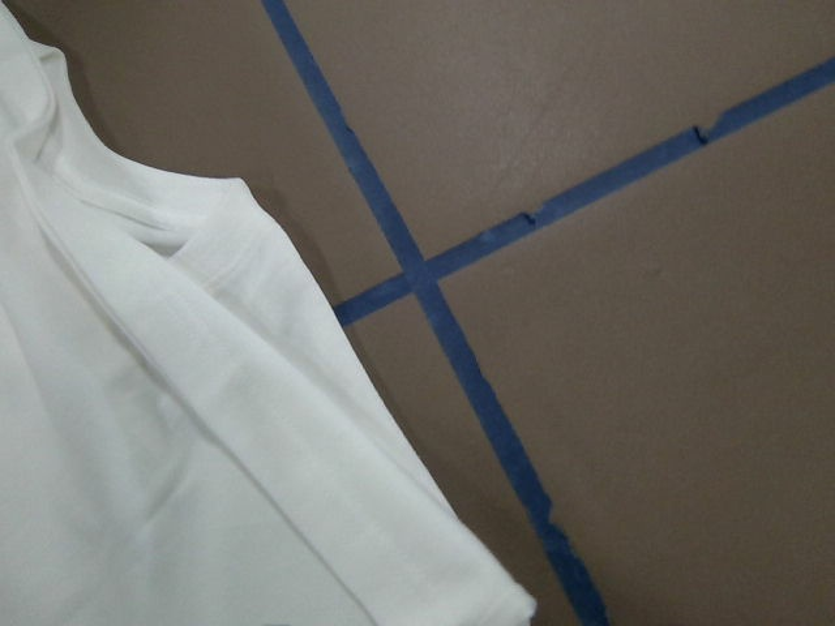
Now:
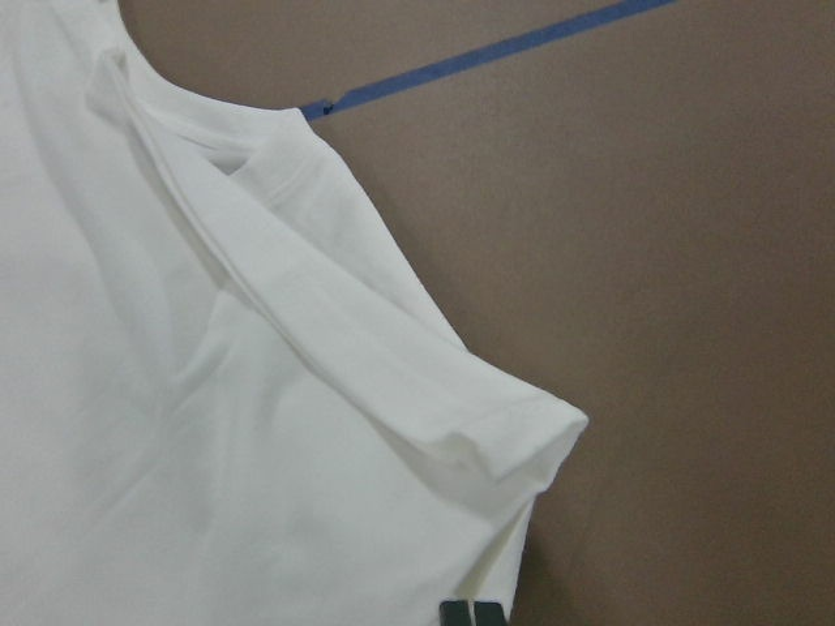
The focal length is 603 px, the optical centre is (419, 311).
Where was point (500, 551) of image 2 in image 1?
out of view
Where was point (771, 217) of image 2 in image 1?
out of view
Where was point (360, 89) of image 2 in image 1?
[741, 96]
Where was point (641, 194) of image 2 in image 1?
out of view
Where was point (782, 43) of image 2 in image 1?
out of view
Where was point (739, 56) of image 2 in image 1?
out of view
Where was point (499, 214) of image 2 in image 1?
out of view
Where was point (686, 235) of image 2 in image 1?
out of view
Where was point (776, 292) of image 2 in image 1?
out of view
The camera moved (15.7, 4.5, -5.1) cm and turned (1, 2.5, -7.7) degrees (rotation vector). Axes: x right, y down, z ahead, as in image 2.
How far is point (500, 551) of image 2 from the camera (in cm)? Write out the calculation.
Match in image 1: out of view, so can't triangulate
Depth by eye: about 18.3 cm
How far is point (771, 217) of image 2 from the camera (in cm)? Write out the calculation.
Match in image 1: out of view, so can't triangulate
Depth by eye: about 25.7 cm
